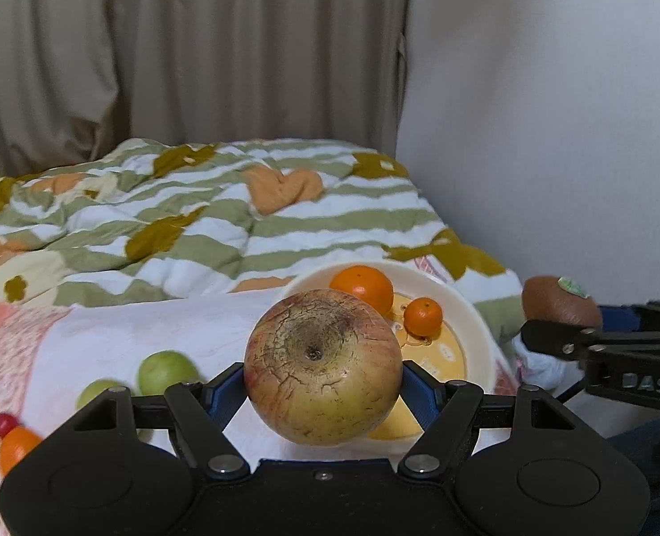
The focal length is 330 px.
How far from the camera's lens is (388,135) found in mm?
1310

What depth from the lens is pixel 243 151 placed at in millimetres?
1079

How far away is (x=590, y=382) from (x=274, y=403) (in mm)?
135

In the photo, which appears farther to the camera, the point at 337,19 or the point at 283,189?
the point at 337,19

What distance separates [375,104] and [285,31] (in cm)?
49.6

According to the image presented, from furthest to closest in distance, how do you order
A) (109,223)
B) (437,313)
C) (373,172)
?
(373,172) > (109,223) > (437,313)

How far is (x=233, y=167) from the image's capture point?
94.7cm

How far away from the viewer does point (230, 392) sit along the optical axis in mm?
119

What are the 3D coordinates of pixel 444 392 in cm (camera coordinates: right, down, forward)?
(4.0, 4.2, 10.4)

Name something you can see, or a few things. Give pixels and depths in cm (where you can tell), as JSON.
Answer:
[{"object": "smaller mandarin", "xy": [422, 316], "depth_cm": 29.5}, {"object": "cream plate", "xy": [476, 333], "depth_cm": 28.8}, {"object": "white cloth", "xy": [154, 320], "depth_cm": 30.2}, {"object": "yellowish-red apple", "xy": [323, 367], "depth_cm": 11.9}, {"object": "white wall", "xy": [547, 137], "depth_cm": 61.2}, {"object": "large orange", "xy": [362, 288]}]

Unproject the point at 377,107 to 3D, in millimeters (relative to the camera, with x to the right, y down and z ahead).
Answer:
(204, -694, 1304)

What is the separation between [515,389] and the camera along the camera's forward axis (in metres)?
0.258

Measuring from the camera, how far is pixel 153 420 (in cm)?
8.7

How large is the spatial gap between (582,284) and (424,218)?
1.388ft

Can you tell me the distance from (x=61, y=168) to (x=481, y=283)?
146.8 centimetres

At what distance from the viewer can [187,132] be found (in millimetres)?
1226

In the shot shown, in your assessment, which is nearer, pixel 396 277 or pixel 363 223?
pixel 396 277

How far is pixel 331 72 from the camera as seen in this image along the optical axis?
4.007 feet
